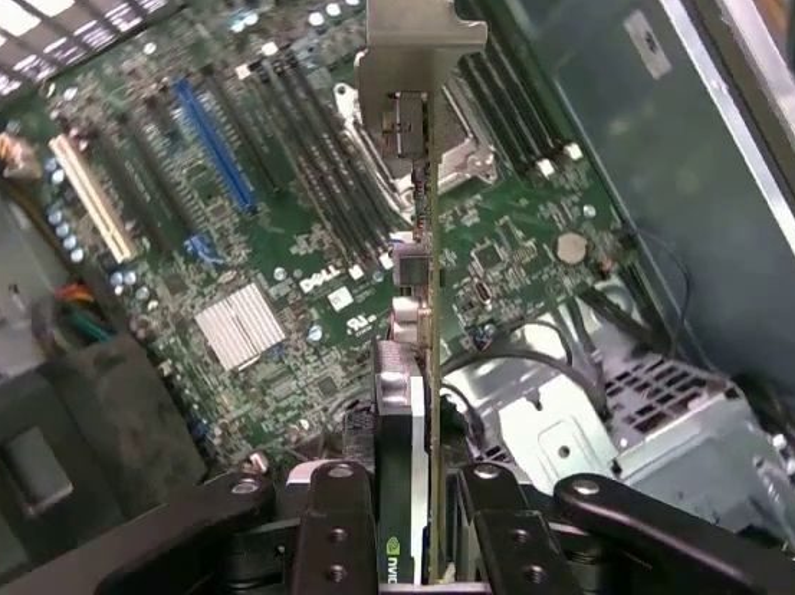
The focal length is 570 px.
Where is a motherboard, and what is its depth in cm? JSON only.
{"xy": [219, 181], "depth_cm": 36.1}
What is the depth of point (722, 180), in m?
0.250
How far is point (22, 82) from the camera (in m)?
0.342
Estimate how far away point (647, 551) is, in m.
0.087
